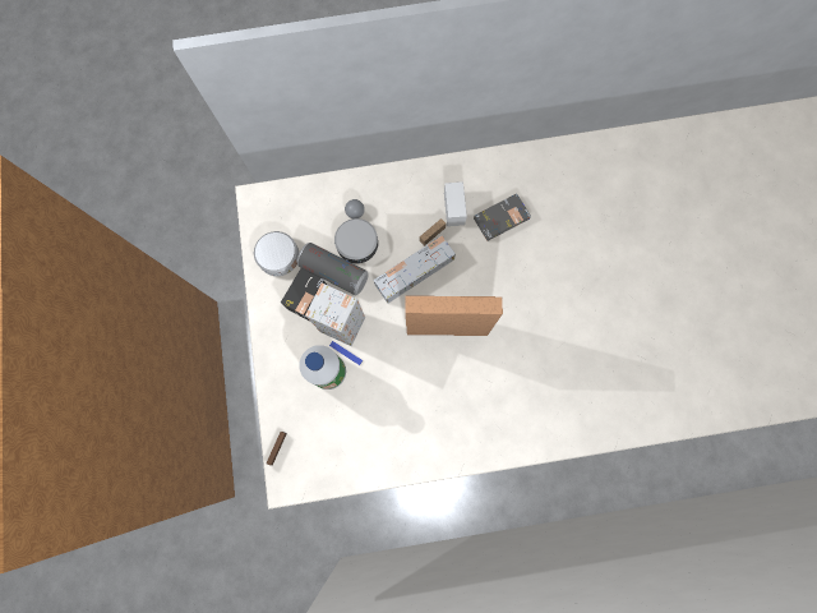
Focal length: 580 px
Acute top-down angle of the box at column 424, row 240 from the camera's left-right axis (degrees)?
41 degrees.

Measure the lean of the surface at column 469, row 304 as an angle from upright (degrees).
90 degrees.

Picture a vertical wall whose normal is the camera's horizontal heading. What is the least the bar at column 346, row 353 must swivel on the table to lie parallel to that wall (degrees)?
33 degrees.

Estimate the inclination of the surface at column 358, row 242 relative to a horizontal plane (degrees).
0 degrees.

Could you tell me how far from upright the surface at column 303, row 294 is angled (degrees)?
90 degrees.

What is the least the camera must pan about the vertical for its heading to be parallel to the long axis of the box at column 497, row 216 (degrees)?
65 degrees.

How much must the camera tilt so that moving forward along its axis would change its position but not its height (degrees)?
77 degrees.

